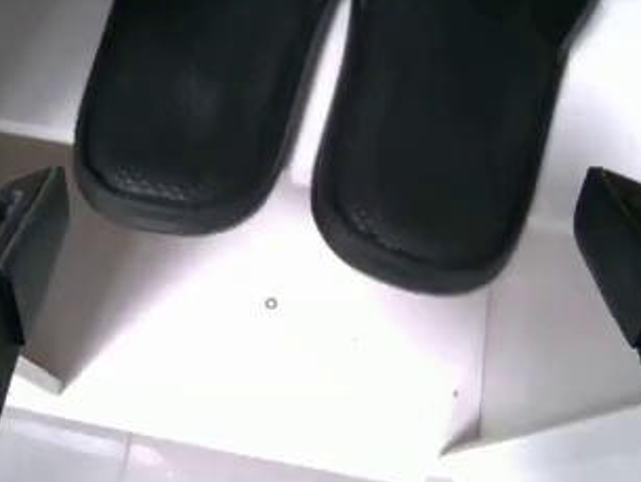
How do the point at (320, 266) and the point at (589, 1) compare, which is closer to the camera?
the point at (589, 1)
What distance is the point at (314, 255) from the camera at?
400 mm
Okay, how far behind the point at (448, 241) does the point at (587, 83) sit?
35 mm
What distance is the point at (398, 156) from the camera at?
204 mm
Distance of the point at (7, 11) from camera < 100 mm? Write 1 for yes and 0 for no.
0
